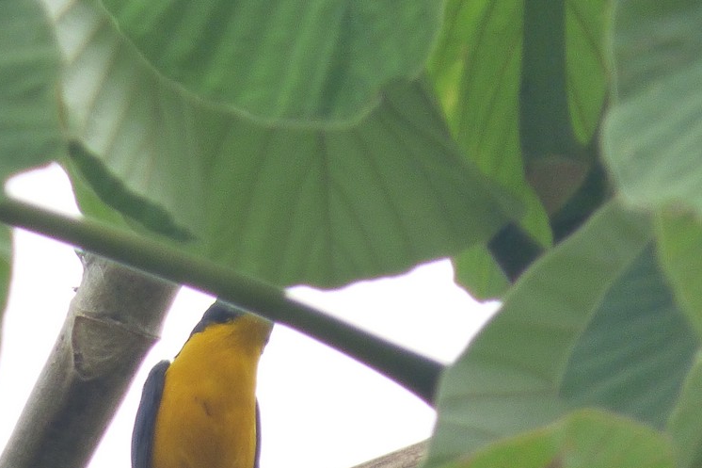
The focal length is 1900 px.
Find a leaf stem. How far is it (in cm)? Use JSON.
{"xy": [231, 290], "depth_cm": 55.2}
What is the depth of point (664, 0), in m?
0.470
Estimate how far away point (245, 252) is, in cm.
68.6
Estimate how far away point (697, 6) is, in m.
0.472
